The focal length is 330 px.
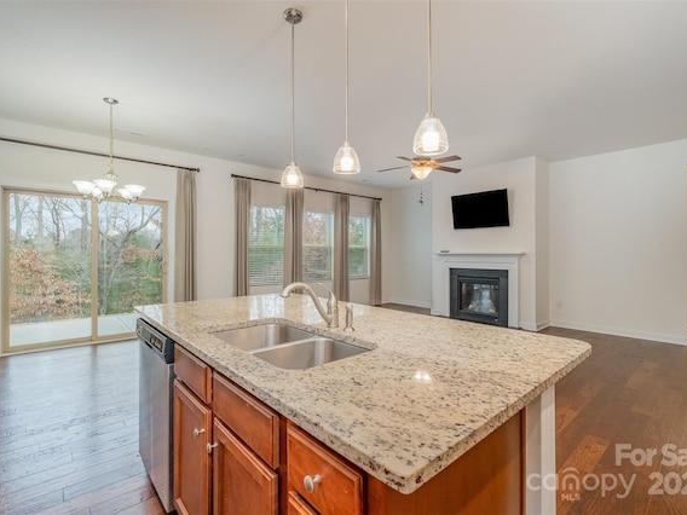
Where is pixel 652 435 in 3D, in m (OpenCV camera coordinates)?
(2.16, 1.25, 2.27)

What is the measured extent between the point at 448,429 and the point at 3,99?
5032 mm

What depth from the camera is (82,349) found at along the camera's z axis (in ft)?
14.4

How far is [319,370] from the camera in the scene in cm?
109

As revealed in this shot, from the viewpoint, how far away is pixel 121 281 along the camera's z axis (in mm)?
4860

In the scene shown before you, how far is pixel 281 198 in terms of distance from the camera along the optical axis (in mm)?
6292

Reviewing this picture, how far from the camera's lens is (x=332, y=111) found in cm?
366

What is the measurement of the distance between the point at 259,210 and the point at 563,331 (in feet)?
17.8

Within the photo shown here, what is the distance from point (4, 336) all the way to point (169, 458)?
4081 millimetres

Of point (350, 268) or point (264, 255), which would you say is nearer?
point (264, 255)

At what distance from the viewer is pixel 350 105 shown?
350 cm

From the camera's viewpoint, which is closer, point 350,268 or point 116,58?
point 116,58

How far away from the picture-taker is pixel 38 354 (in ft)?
13.8

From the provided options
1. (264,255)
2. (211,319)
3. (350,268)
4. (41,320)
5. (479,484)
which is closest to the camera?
(479,484)

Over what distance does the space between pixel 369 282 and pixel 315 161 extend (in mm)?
3254

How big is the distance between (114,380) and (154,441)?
6.75ft

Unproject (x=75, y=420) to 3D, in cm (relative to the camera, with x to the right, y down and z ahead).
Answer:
(-206, 125, 264)

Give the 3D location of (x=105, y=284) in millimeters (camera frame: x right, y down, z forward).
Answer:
(-3287, 378, 4747)

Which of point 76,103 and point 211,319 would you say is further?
point 76,103

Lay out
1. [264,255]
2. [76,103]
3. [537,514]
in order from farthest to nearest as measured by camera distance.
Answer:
[264,255] > [76,103] > [537,514]

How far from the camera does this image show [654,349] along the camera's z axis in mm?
4142

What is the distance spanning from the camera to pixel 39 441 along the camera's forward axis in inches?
92.5

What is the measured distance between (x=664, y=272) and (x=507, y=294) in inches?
79.4
